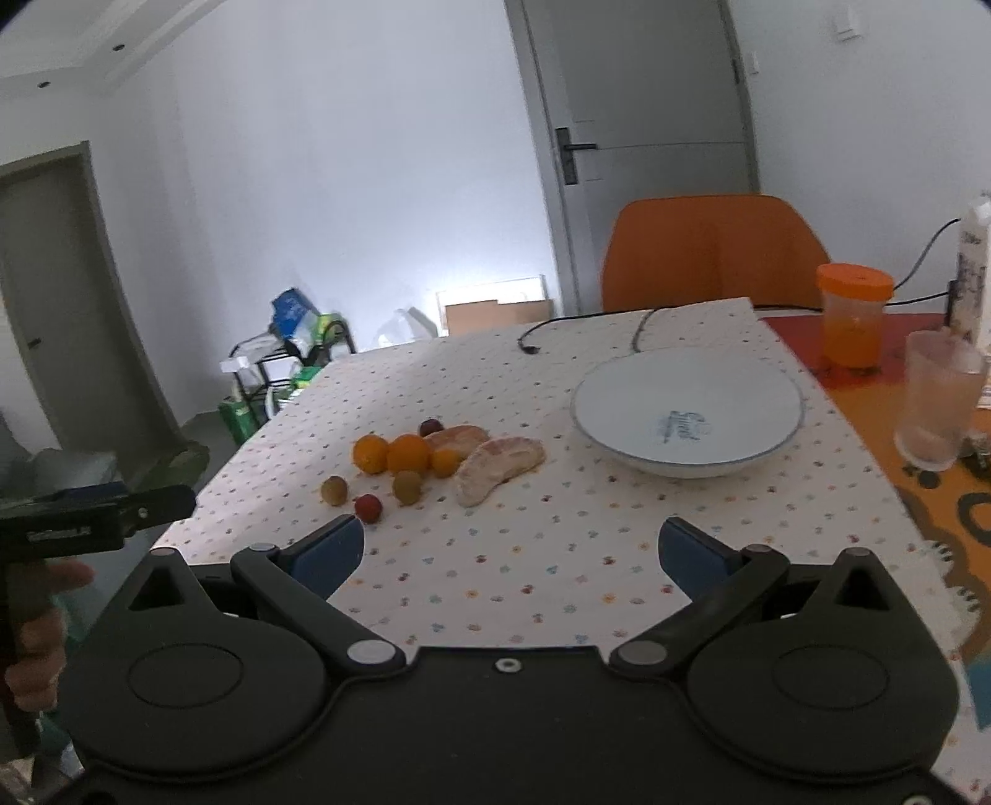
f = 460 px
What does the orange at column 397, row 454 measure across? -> 41mm
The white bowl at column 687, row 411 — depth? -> 422mm
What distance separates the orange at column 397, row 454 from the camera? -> 405mm
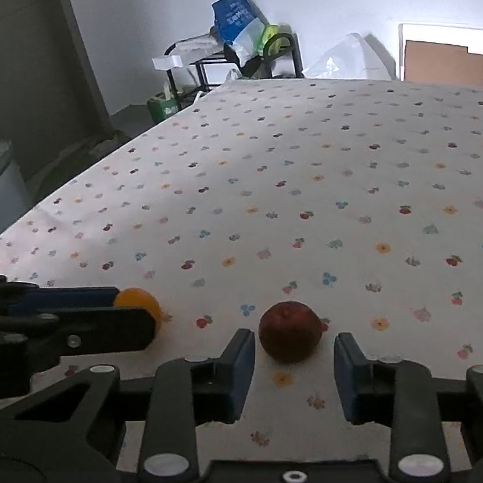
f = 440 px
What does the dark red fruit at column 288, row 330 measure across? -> 26mm
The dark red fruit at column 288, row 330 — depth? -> 173mm
